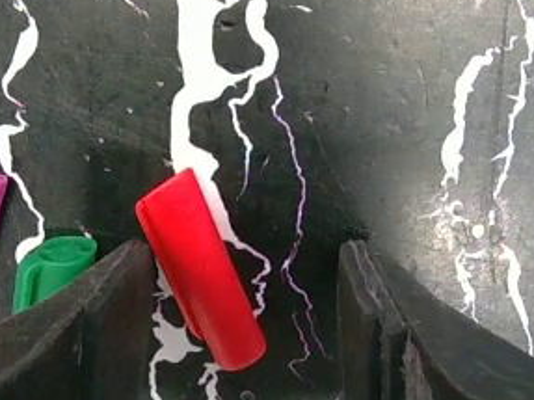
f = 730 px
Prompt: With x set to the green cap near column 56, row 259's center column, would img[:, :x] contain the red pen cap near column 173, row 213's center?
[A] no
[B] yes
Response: A

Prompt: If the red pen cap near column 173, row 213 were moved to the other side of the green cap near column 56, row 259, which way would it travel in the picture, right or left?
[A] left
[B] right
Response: A

